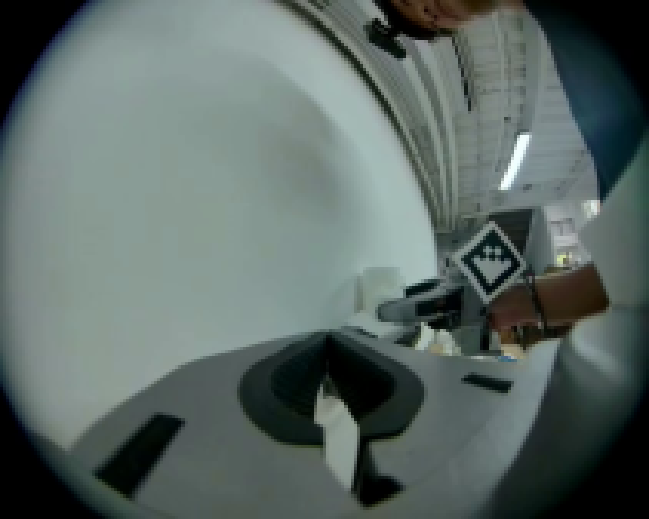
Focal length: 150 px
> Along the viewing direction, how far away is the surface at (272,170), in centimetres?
Approx. 15 cm
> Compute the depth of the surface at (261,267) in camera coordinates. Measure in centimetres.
Approx. 14 cm
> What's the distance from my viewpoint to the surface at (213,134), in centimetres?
Approx. 10 cm
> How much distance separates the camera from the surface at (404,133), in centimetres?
Approx. 120 cm
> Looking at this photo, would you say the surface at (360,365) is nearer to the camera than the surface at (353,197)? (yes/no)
Yes
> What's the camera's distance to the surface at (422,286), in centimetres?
Approx. 24 cm
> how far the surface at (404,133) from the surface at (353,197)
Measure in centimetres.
Approx. 167 cm
